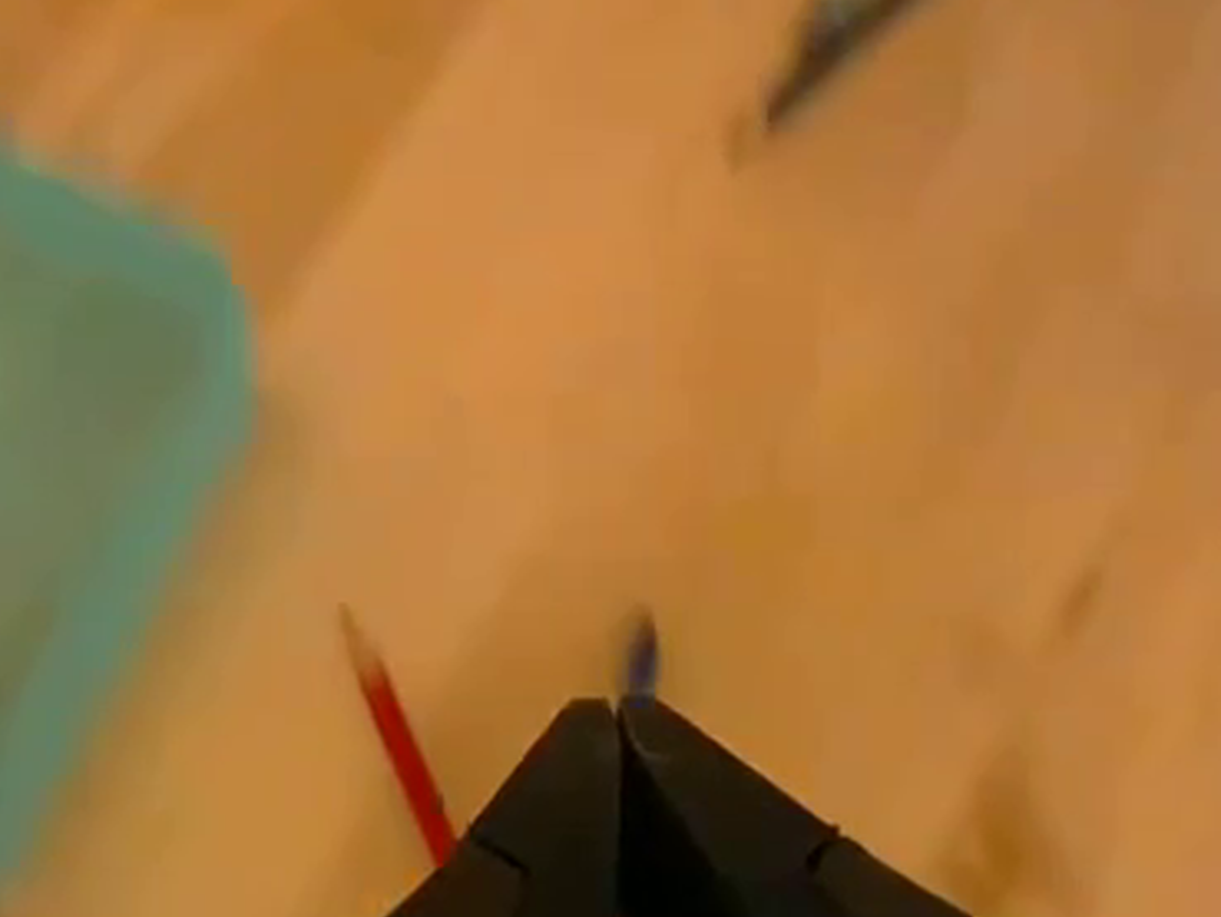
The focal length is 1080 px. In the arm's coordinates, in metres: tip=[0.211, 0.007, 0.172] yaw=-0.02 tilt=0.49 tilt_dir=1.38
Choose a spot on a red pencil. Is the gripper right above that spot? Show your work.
Red pencil: pixel (402, 729)
Where the gripper would land: (487, 736)
Gap right in the image ≈ -0.023 m
Gap up in the image ≈ 0.002 m
Image right, in the arm's axes = (cos(yaw), sin(yaw)) = (cos(-0.02), sin(-0.02)) = (1.000, -0.020)
Image up, in the arm's axes = (-sin(yaw), cos(yaw)) = (0.020, 1.000)
Move = gap right × image right + gap up × image up = -0.023 × (1.000, -0.020) + 0.002 × (0.020, 1.000) = (-0.023, 0.002) m
Goal = tip + move = (0.211, 0.007) + (-0.023, 0.002) = (0.188, 0.009) m
Distance to move = √((-0.023)² + 0.002²) = 0.023 m
Lined up (within 0.02 m)? 0.023 ≥ 0.02, so no
